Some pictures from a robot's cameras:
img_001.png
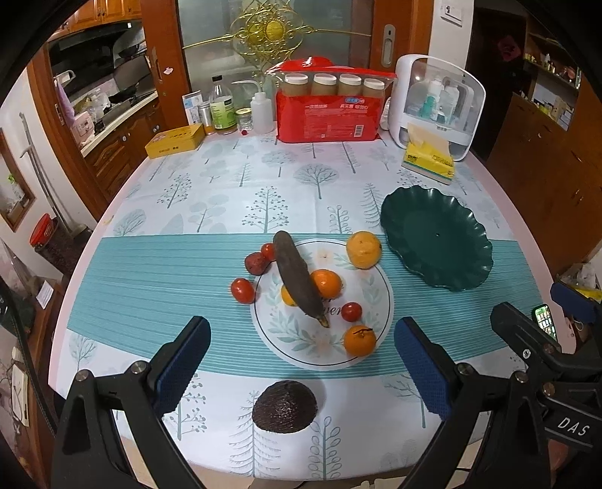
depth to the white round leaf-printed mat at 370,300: 309 mm
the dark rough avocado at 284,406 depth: 189 mm
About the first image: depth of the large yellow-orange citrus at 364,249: 308 mm
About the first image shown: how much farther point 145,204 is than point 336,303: 136 mm
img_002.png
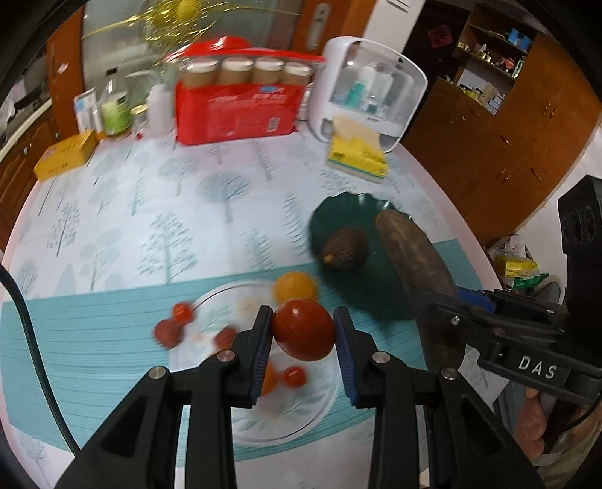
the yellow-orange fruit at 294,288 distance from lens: 250 mm
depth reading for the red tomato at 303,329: 104 mm
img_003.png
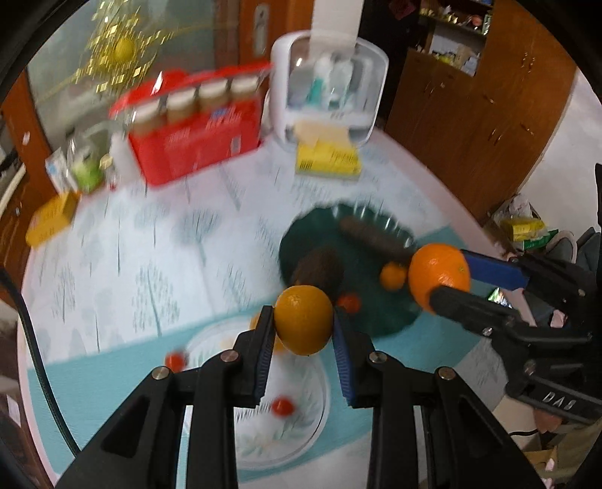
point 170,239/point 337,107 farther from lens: Point 337,107
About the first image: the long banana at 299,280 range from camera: 266 mm
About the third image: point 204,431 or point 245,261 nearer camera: Point 204,431
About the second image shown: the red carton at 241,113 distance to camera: 398 mm
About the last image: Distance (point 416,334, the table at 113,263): 515 mm
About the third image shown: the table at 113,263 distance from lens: 314 mm
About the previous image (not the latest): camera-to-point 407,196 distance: 495 mm
